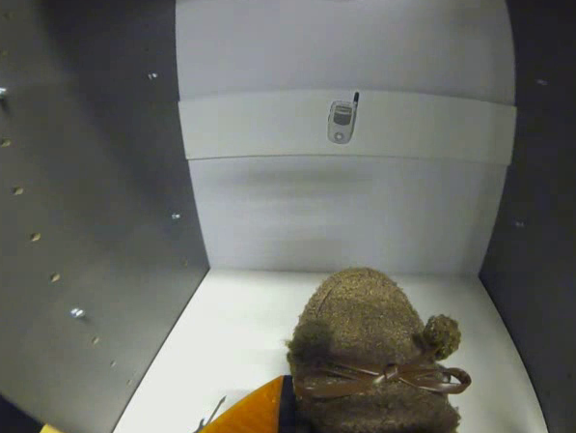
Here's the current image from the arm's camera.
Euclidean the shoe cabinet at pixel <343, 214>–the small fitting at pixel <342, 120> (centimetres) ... 11.3
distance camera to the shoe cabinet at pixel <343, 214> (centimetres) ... 32.9
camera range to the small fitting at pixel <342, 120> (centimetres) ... 28.6
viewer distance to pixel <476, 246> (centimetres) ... 32.1
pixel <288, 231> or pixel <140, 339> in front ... pixel <140, 339>
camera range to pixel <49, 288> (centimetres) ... 14.7
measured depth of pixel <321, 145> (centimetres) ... 30.0
